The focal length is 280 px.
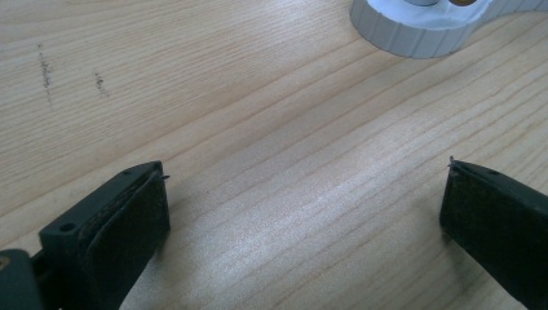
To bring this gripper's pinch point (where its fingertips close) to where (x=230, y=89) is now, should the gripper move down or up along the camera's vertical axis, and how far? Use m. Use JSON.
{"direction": "up", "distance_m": 0.036}

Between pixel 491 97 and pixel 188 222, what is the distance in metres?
0.132

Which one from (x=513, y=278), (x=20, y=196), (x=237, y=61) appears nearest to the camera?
(x=513, y=278)

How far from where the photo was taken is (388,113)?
0.114 metres

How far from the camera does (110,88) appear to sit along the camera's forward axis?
12.1cm

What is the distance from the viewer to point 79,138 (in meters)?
0.110

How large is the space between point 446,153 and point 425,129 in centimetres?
1.2

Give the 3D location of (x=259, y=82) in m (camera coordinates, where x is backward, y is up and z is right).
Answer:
(-0.122, 0.032, -0.007)

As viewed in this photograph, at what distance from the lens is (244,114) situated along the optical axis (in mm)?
115

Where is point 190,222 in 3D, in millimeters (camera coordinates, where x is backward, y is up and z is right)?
(-95, -23, -28)

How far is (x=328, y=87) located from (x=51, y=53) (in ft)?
0.427

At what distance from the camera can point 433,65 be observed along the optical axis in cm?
12.6

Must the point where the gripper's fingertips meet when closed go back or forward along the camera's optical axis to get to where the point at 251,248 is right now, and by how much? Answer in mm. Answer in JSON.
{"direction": "back", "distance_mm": 22}

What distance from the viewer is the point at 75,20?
0.141 m

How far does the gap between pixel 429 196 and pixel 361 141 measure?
0.031 meters

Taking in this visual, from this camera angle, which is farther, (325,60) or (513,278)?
(325,60)

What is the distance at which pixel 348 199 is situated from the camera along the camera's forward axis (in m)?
0.098

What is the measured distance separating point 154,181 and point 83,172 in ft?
0.154

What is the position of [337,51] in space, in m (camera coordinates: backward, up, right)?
(-0.130, 0.049, 0.030)

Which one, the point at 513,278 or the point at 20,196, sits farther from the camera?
the point at 20,196

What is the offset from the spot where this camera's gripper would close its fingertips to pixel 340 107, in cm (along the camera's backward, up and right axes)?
(-0.2, 2.7, 1.8)

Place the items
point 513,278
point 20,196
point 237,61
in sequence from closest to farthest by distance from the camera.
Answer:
point 513,278 < point 20,196 < point 237,61

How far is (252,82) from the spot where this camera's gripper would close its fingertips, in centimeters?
4.5

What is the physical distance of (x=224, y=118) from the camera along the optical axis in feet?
0.374

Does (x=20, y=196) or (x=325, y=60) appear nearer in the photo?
(x=20, y=196)

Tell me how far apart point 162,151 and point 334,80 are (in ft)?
0.253

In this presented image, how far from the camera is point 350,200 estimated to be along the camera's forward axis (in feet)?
0.321
